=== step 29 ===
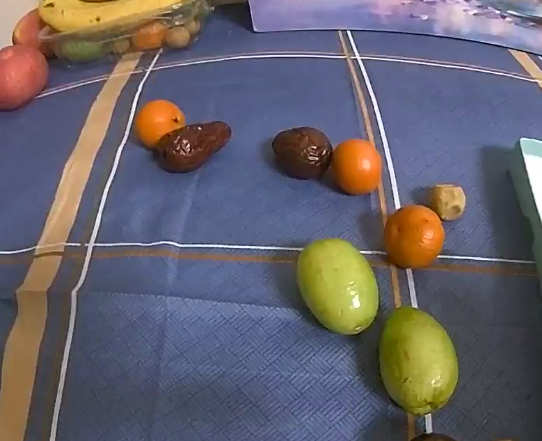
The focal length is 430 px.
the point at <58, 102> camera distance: 40 cm
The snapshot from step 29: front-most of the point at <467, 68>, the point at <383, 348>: the point at <383, 348>
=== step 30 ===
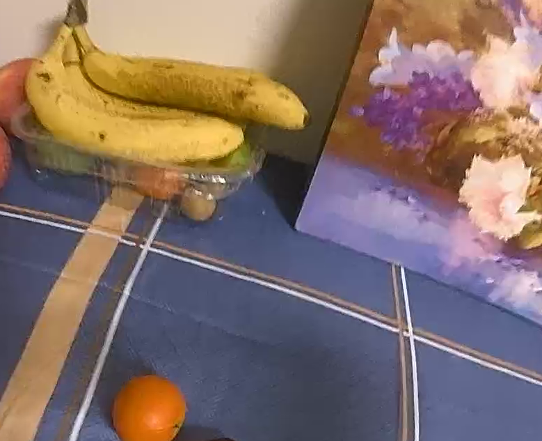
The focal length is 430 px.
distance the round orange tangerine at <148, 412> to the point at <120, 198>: 19 cm
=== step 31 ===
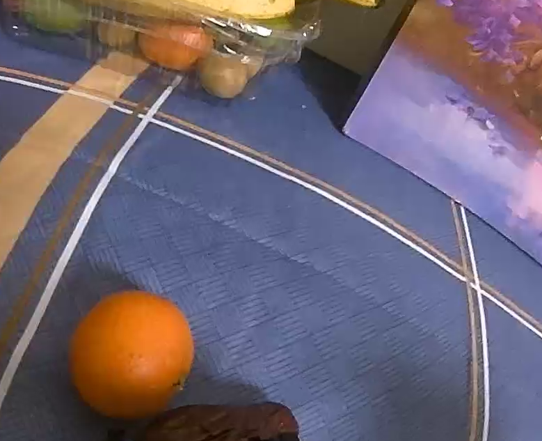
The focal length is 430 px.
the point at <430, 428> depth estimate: 16 cm
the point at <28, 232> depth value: 14 cm
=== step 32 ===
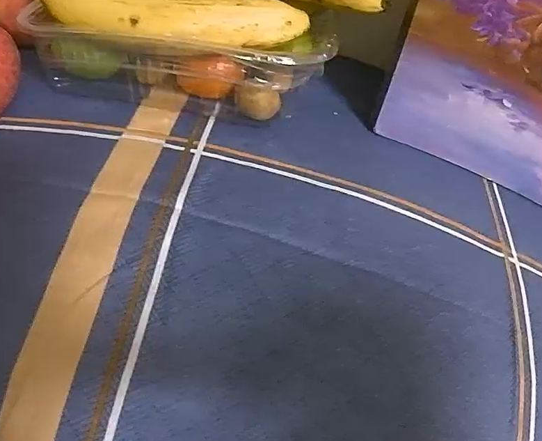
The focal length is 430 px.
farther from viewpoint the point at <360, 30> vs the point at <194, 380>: the point at <360, 30>
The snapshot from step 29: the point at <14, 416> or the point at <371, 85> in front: the point at <14, 416>
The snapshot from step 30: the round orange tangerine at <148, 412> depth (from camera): 18 cm
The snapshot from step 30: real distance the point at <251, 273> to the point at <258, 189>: 10 cm
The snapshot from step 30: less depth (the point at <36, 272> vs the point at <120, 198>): the point at <36, 272>
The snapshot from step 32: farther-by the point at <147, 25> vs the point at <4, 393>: 8 cm
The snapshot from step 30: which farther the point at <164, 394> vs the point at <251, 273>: the point at <251, 273>
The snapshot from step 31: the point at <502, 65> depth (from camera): 22 cm
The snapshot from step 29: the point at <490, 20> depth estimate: 41 cm
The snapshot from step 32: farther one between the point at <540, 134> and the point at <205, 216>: the point at <540, 134>
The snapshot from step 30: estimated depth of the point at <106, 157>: 28 cm
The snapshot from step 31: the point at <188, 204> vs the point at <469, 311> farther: the point at <469, 311>
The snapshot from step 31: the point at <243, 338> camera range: 15 cm
